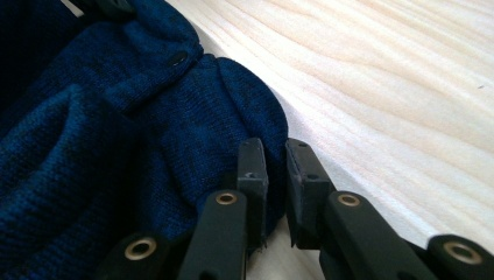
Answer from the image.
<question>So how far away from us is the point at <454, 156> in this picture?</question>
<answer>Depth: 11.0 cm.</answer>
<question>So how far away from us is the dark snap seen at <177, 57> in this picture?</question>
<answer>Depth: 12.0 cm.</answer>
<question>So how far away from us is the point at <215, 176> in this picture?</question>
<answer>Depth: 9.1 cm.</answer>
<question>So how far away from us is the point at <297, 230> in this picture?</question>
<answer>Depth: 7.4 cm.</answer>
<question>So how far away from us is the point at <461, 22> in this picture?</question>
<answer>Depth: 13.5 cm.</answer>
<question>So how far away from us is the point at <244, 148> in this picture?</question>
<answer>Depth: 8.8 cm.</answer>
